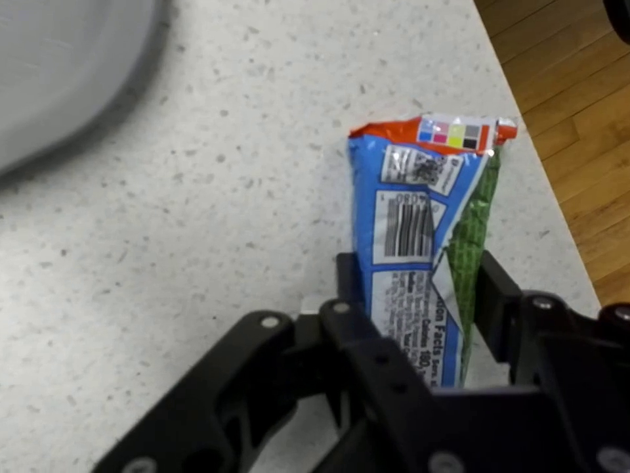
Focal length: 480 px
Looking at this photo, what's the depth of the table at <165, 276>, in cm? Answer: approximately 16.7 centimetres
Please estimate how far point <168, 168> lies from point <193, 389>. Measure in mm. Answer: approximately 82 millimetres
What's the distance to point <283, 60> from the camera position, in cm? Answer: approximately 14.8 centimetres
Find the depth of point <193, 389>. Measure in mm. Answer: approximately 96 millimetres
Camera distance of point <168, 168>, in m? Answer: approximately 0.155 metres
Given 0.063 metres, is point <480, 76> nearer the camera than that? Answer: no
